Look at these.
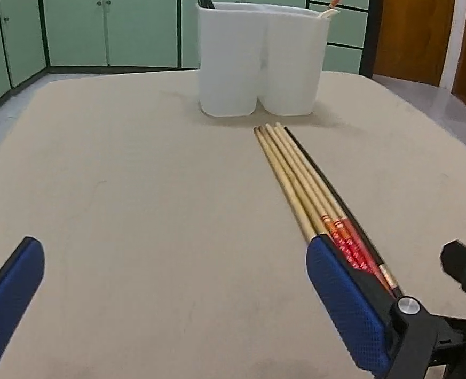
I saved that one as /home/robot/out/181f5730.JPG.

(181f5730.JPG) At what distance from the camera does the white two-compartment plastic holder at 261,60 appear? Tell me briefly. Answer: The depth is 13.2 in.
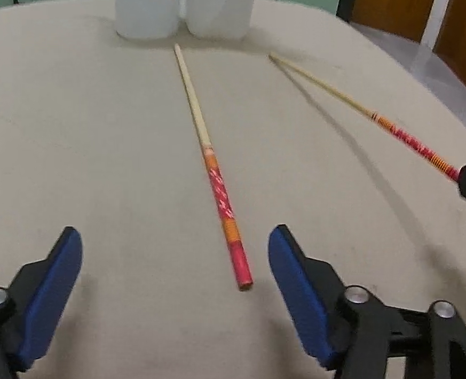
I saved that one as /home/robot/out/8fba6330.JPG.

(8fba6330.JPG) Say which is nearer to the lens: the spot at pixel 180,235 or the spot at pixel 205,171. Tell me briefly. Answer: The nearer one is the spot at pixel 180,235.
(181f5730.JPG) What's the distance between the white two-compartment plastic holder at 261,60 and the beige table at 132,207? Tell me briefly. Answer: Roughly 8.2 in.
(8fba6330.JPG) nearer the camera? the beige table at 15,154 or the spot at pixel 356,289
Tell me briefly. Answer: It looks like the spot at pixel 356,289 is nearer.
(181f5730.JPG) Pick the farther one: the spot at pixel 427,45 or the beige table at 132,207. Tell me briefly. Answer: The spot at pixel 427,45, it's more distant.
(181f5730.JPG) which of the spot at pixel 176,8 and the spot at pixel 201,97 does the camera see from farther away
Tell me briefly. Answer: The spot at pixel 176,8, I'd say.
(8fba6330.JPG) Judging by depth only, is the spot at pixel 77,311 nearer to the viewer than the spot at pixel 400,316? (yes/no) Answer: no
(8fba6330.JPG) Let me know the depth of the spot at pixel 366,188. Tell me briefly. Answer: Roughly 7.9 in from the viewpoint.
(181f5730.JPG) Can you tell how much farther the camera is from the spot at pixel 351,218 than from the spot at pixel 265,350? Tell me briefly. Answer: Close to 3.4 in.
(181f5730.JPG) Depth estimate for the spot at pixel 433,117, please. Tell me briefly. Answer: I'd estimate 69.1 in.
